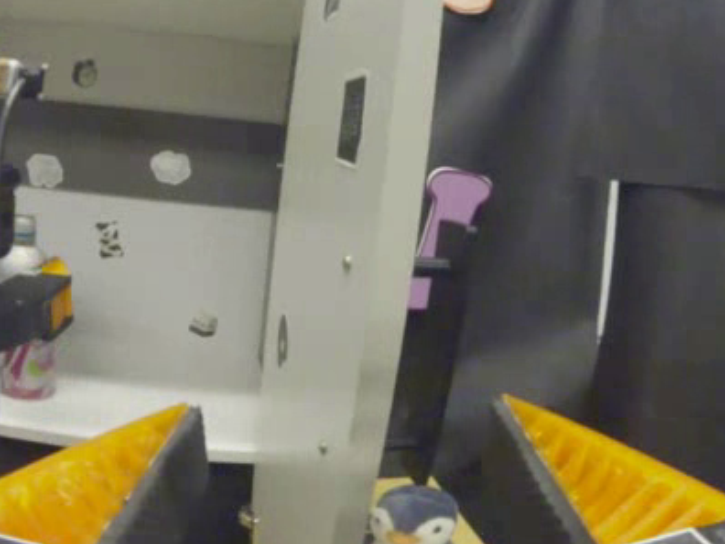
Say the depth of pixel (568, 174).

106.8 centimeters

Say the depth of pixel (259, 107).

64.1 centimeters

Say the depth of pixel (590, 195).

108.7 centimeters

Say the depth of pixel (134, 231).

64.0 centimeters

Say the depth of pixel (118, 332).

66.2 centimeters

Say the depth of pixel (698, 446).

87.5 centimeters

